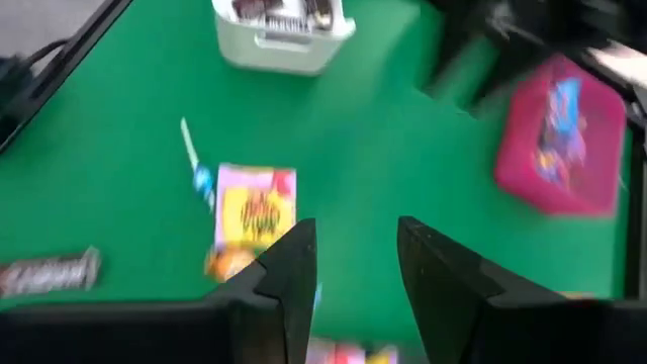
the yellow packet located at (254, 206) left-right relation to gripper: left
forward gap from the jaw tips along the approach axis to the yellow packet located at (254, 206): 19.9 cm
